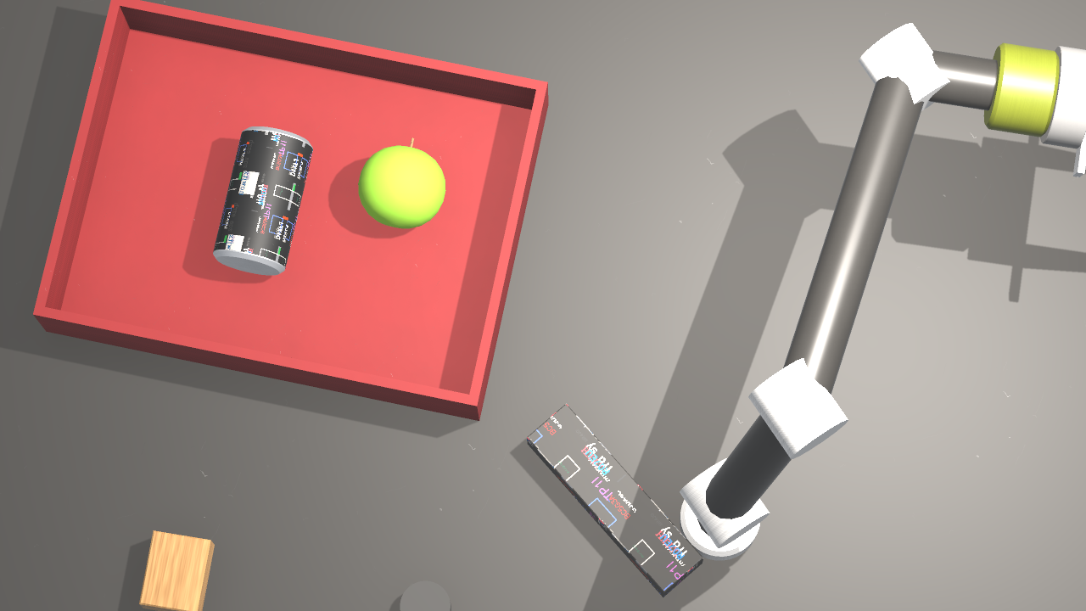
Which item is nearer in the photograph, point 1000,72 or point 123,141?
point 1000,72

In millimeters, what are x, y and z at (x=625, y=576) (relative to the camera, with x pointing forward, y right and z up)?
(2937, 73, -240)

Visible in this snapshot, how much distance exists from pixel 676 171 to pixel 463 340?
9.79 inches

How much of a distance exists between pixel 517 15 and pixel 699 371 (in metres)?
0.371

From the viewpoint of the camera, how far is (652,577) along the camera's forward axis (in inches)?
114.15

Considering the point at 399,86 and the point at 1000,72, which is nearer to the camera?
the point at 1000,72

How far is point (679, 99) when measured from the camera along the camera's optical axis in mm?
3028

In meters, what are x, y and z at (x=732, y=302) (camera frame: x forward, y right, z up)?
(2.988, 0.171, 0.003)

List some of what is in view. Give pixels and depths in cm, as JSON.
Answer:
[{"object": "block", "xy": [176, 573], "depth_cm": 290.8}]

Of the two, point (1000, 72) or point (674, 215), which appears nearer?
point (1000, 72)

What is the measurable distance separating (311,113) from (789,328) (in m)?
0.478

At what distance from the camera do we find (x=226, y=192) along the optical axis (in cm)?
301.1

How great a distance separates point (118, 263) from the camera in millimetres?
2998

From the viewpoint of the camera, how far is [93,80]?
2959 millimetres

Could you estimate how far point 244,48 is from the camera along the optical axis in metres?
3.027

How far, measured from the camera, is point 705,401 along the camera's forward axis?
9.740ft

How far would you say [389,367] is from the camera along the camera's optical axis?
2.975 meters

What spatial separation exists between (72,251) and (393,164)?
0.306 meters
